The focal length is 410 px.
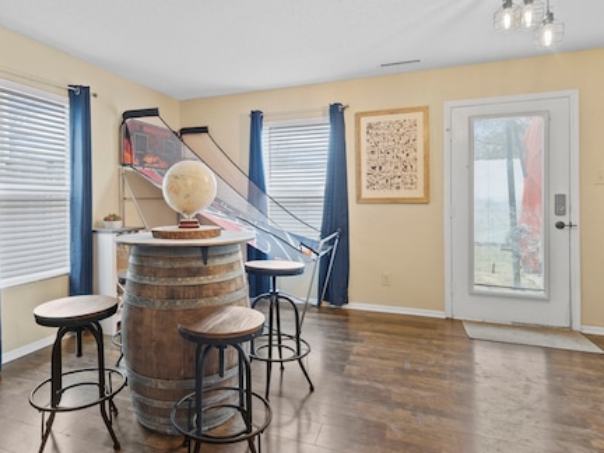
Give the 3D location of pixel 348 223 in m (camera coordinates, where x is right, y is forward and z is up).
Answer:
(0.46, 4.38, 0.05)

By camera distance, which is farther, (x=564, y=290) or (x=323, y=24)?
(x=564, y=290)

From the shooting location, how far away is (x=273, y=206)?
13.7ft

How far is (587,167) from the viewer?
3.80 meters

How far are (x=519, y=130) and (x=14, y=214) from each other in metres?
4.25

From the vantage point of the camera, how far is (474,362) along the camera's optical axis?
311cm

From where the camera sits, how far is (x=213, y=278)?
1.94m

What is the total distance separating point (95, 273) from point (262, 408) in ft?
6.50

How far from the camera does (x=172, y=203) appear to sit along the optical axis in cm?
206

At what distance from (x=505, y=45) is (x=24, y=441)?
4.23 metres

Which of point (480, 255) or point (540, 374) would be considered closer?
point (540, 374)

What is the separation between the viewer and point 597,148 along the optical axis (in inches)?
148

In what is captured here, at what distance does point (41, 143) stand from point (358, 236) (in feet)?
10.1

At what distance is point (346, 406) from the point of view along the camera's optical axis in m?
2.41

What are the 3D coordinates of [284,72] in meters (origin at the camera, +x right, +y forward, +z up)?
(-0.18, 3.91, 1.50)

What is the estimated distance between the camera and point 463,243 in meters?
4.10

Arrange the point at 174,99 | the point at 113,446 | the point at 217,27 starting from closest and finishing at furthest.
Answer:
the point at 113,446 < the point at 217,27 < the point at 174,99

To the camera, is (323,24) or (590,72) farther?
(590,72)

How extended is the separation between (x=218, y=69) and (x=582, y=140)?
10.6ft

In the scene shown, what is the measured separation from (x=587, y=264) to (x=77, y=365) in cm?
417

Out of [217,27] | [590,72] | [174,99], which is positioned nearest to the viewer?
[217,27]

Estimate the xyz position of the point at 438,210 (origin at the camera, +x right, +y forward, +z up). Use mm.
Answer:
(1274, 4142, 167)

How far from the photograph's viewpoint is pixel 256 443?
6.64 ft
